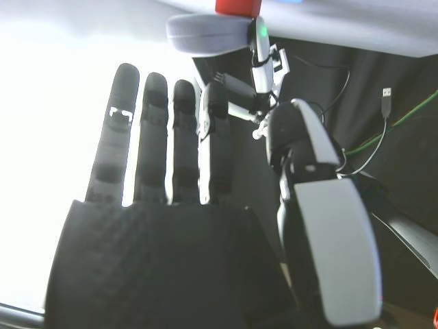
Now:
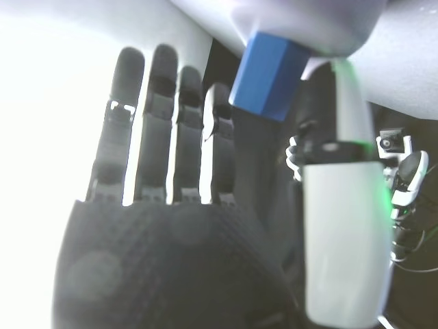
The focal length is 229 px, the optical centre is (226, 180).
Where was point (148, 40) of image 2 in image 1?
[160, 36]
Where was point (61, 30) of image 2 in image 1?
[106, 41]
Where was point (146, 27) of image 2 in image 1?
[157, 27]
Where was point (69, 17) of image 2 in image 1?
[109, 32]
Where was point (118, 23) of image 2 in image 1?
[138, 29]
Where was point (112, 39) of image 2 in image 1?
[136, 40]
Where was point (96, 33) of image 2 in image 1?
[125, 38]
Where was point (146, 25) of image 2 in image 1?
[157, 26]
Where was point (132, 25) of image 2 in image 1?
[147, 28]
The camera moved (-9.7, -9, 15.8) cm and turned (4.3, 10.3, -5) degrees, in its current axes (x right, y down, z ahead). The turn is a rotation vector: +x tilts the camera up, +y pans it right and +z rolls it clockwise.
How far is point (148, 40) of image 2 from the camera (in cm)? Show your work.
In image 1: (160, 36)
Lens distortion: small
Without the rotation = (160, 36) rotated by (-4.3, -10.3, 5) degrees = (130, 44)
Disparity in x = 130 - 148 = -18 px
Pixels from centre = 130 - 226 = -96 px
Depth = (focal length * move right - pixels from centre * move ahead) / disparity = (229 * (-9.7) - (-96) * 15.8) / (-18) = (-2221.3 - (-1516.8)) / (-18) = -704.5 / (-18) = 39.1 cm
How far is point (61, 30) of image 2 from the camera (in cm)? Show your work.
In image 1: (106, 41)
Lens distortion: too large to triangulate
Estimated depth ~ 27.7 cm
